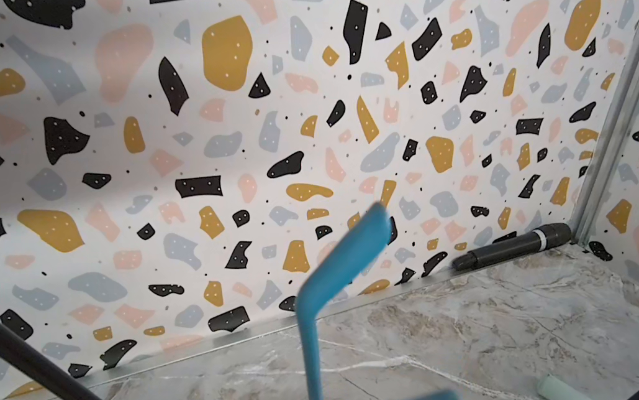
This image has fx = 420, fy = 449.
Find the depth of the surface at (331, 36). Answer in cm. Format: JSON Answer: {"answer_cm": 49.9}
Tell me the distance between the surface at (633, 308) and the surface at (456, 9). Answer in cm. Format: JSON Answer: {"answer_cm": 46.2}
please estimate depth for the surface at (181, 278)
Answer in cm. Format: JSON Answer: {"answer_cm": 52.0}
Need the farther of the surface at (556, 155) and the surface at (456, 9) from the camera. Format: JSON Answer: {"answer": "surface at (556, 155)"}
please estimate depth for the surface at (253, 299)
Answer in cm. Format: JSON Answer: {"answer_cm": 57.1}
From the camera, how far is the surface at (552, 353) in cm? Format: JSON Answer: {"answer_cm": 51.4}
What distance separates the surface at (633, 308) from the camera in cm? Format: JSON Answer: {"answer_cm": 58.7}
